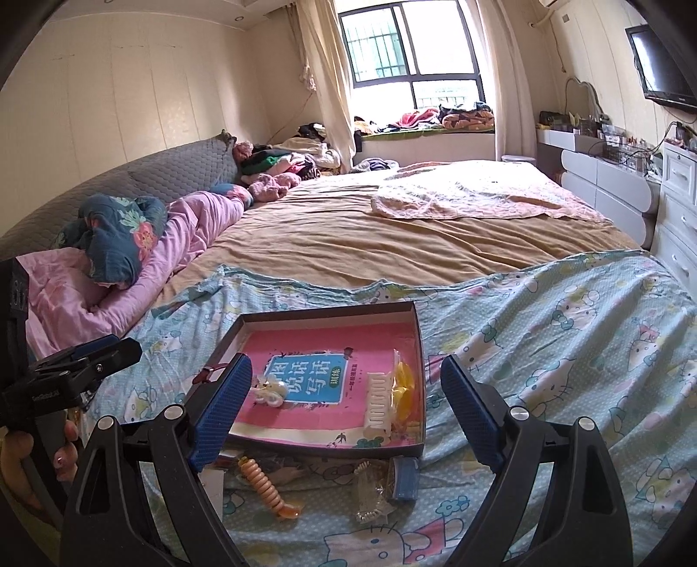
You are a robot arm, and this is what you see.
Determine whether the point at (400, 102) is positioned at a distance of less than 600 centimetres from the camera. Yes or no?
Answer: yes
Find the distance between the yellow packet near (402, 383) and the camera. Roughly is fine.
Answer: approx. 26 centimetres
I'd like to know which is nearer the camera: the point at (276, 437) or the point at (312, 86).
Answer: the point at (276, 437)
Please tell me the depth of the point at (433, 79) as seen from the camera. Roughly is fine.
Answer: approx. 243 centimetres
Guess how far the point at (320, 438) is from the lens. Roughly is fine.
Answer: approx. 27 centimetres
Depth to the point at (346, 416), please. Roughly is fine.
Answer: approx. 29 centimetres
Depth reading at the point at (293, 316)? Roughly is fine.
Answer: approx. 44 centimetres
How long would a straight line from the yellow packet near (402, 383) to the point at (346, 416) be? Roughly is fine.
Answer: approx. 8 centimetres
